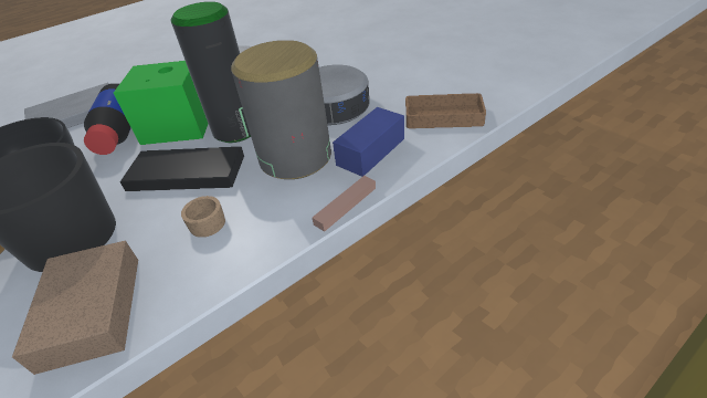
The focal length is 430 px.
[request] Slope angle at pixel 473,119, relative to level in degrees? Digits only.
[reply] 88
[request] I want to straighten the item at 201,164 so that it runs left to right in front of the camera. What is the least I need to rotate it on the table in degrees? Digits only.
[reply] 3
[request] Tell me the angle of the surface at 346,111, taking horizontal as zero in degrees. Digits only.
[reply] 90
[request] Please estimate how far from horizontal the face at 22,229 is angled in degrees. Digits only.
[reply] 85
